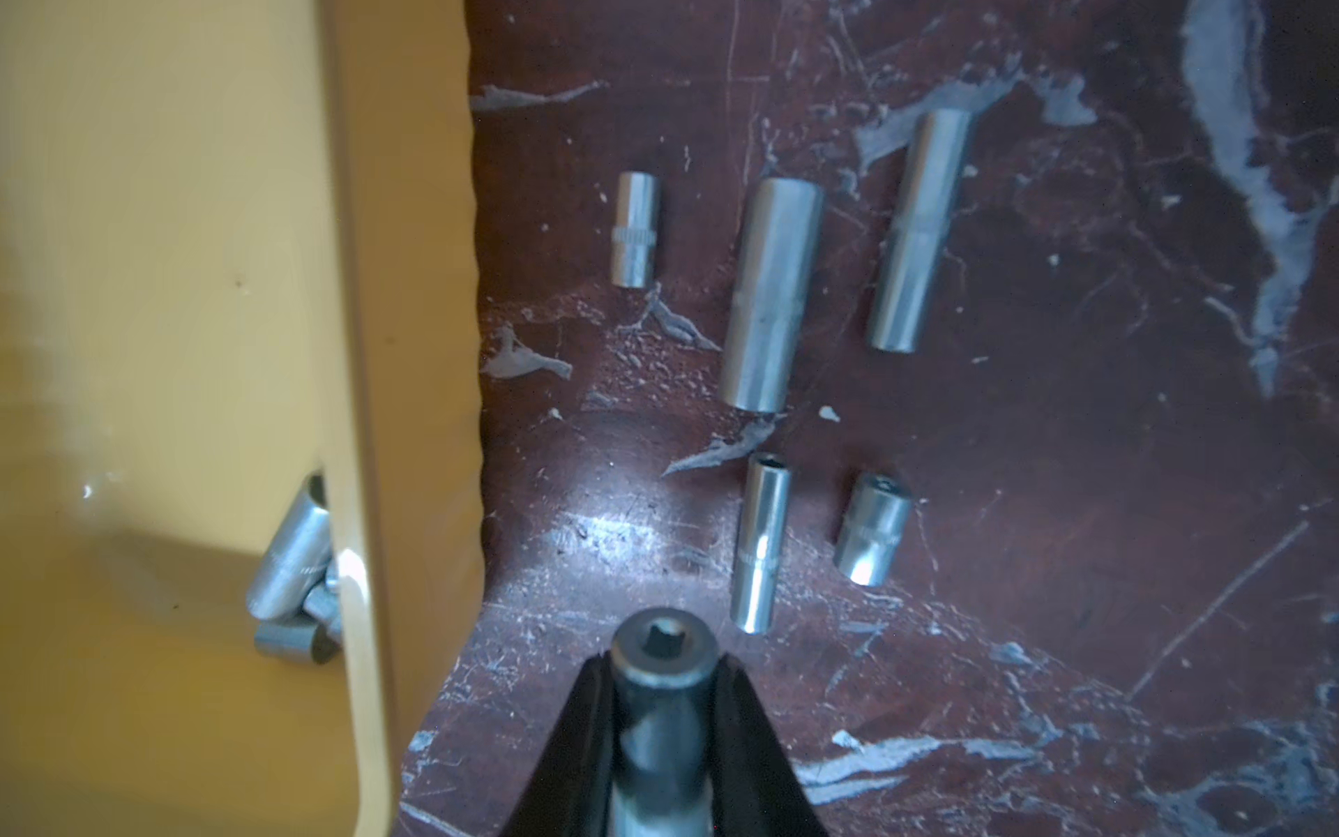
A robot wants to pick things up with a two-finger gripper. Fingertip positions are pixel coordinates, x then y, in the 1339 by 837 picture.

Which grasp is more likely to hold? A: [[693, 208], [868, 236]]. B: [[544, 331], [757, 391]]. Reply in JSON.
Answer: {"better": "A", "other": "finger_hits_object"}

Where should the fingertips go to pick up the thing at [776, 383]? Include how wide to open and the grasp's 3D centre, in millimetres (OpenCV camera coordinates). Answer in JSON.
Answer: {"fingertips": [[686, 287], [845, 312]], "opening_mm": 39, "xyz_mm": [26, -26, 116]}

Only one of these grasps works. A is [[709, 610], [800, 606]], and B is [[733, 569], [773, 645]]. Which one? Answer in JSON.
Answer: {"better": "A", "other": "finger_hits_object"}

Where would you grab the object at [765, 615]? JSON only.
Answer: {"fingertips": [[704, 570], [806, 581]]}

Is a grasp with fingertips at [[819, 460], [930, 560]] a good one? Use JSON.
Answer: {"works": true}

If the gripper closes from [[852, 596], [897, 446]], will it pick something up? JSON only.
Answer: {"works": true}

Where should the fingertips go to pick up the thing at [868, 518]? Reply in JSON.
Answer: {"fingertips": [[839, 439], [884, 601]]}

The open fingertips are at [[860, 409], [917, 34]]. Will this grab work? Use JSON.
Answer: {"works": true}

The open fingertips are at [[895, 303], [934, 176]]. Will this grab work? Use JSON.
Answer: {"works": false, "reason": "too_narrow"}

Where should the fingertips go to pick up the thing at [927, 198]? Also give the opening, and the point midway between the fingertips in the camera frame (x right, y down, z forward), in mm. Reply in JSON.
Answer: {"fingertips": [[856, 428], [962, 6]], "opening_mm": 88, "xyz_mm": [58, -38, 111]}

